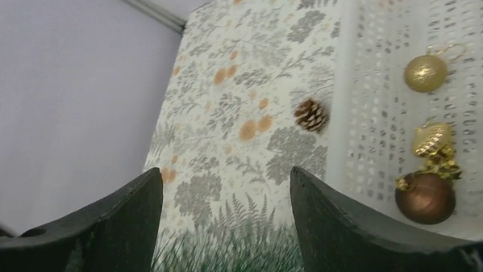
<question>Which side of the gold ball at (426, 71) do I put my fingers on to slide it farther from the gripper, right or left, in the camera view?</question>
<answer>left</answer>
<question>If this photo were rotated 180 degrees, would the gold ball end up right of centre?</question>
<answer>no</answer>
